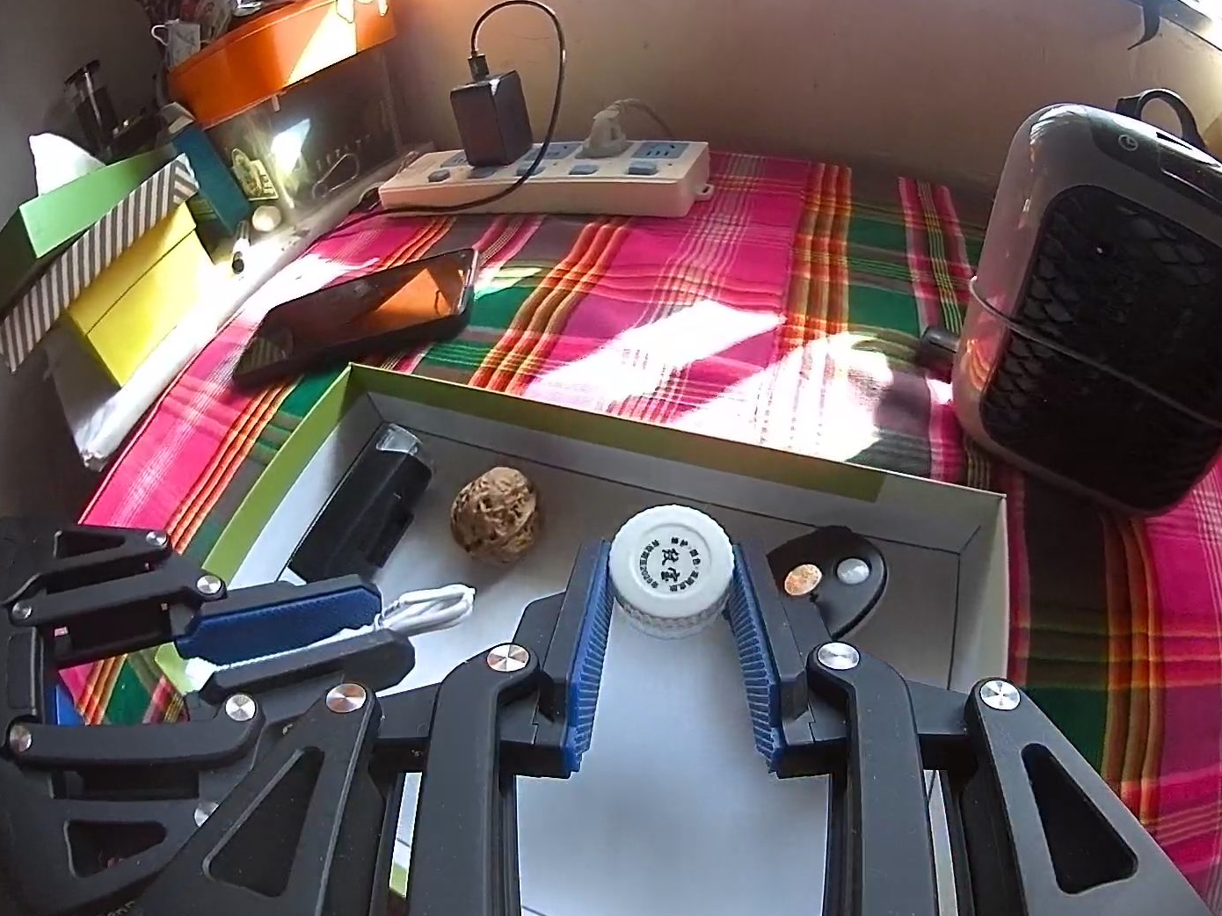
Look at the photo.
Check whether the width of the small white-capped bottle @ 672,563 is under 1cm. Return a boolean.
False
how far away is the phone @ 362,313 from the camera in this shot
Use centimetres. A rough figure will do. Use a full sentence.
The distance from the camera to the phone @ 362,313 is 26cm.
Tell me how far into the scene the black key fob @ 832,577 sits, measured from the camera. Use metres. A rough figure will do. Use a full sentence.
The black key fob @ 832,577 sits 0.14m from the camera.
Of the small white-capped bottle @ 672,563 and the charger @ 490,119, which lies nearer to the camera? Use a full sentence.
Checking the small white-capped bottle @ 672,563 against the charger @ 490,119, the one with less depth is the small white-capped bottle.
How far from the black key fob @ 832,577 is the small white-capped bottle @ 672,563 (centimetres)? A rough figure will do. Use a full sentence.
Taking depth into account, the small white-capped bottle @ 672,563 and the black key fob @ 832,577 are 5cm apart.
